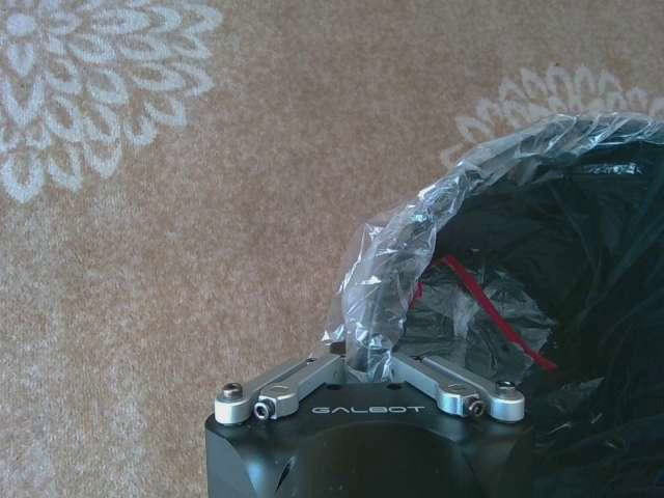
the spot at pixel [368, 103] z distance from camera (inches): 20.2
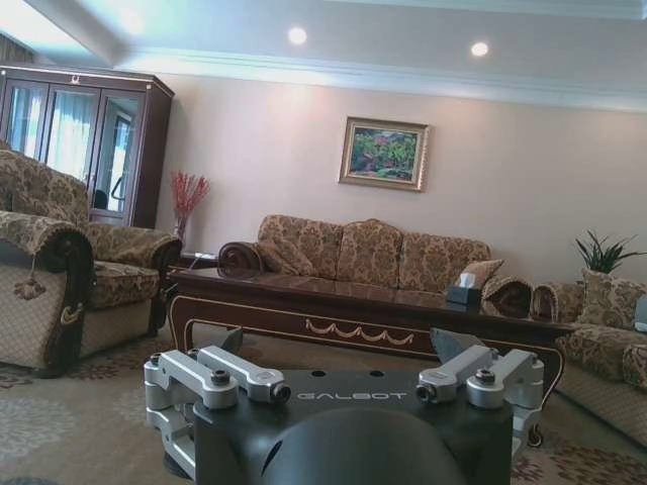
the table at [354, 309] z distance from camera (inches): 64.2
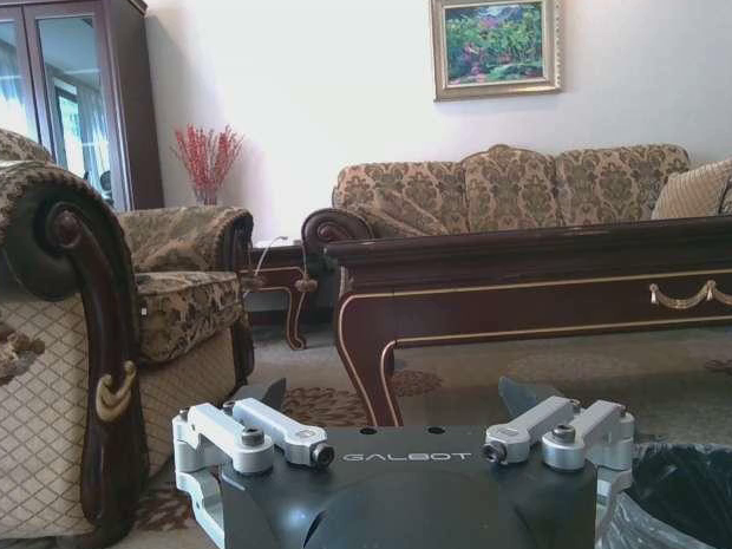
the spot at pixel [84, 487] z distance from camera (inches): 29.3
